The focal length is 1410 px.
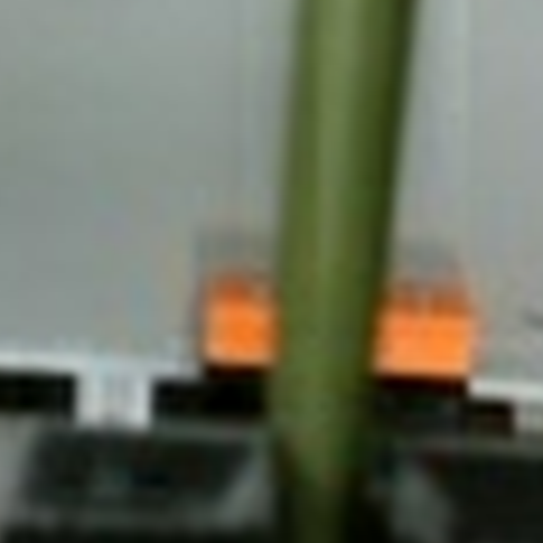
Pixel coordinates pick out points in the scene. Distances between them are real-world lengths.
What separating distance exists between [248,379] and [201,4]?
0.08m

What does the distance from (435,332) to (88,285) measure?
7.6cm

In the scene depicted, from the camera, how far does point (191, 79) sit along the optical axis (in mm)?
294

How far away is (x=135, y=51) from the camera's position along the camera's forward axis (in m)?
0.29

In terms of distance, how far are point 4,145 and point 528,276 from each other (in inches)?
4.53

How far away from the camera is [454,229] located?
30.3 cm

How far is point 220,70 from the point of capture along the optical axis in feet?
0.96

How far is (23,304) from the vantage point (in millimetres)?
312

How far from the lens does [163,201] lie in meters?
0.30

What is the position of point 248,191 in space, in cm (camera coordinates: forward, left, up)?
(30.3, 0.5, 1.7)

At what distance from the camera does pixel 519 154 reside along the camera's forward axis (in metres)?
0.30

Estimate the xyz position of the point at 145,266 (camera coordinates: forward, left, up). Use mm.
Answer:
(309, 28, 1)

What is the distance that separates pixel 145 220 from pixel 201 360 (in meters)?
0.04

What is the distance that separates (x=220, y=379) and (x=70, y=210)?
4.9 centimetres

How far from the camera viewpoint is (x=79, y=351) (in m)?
0.32

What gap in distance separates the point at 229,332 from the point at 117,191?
39 millimetres

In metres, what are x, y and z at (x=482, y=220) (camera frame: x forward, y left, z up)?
(0.302, -0.045, 0.011)

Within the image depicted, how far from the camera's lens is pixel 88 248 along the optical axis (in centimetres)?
30.7
